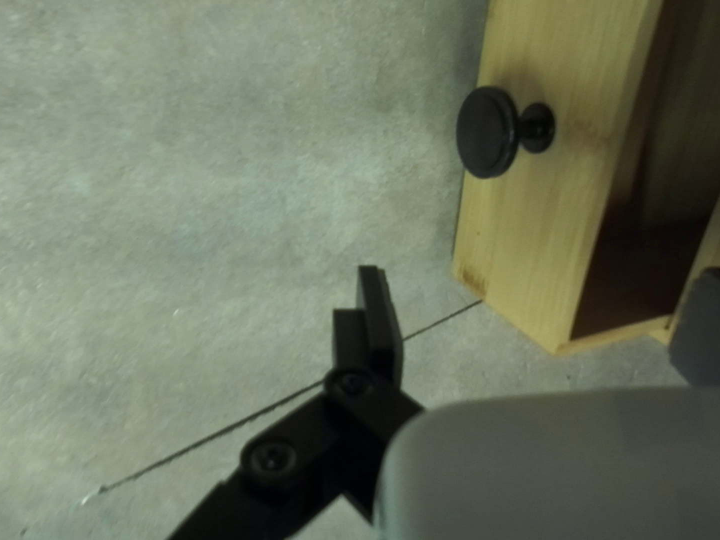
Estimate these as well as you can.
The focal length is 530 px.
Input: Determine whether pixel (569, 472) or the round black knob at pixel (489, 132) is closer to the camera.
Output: Pixel (569, 472)
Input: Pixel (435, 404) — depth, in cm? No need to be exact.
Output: 32 centimetres
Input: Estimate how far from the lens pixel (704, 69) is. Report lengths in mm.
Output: 265 millimetres
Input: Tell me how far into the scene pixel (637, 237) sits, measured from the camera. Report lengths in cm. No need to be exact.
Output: 29 centimetres
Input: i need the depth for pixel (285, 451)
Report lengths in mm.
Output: 96 millimetres
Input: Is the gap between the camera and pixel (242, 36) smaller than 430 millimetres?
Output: Yes
